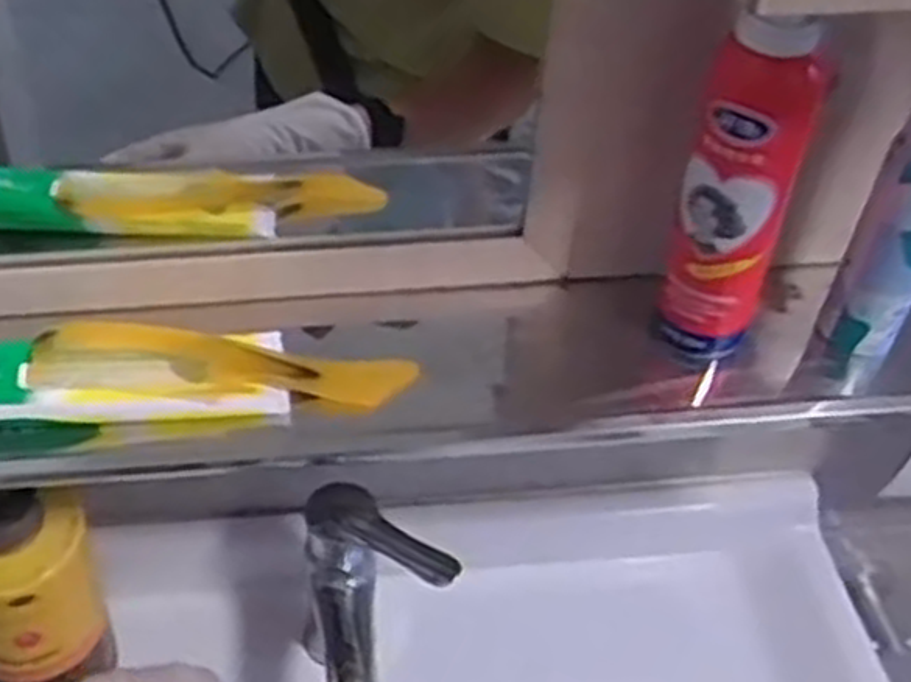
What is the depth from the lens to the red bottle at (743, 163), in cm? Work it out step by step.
Edge pixels: (790, 18), (686, 350)
Physical span across the view ≈ 16.6 cm
Apparent span = √((790 - 686)² + (350 - 18)²) = 348 px
Focal length ≈ 1120 px
Distance from the camera = focal length · physical span / apparent span = 1120 · 16.6 / 348 = 53.4 cm
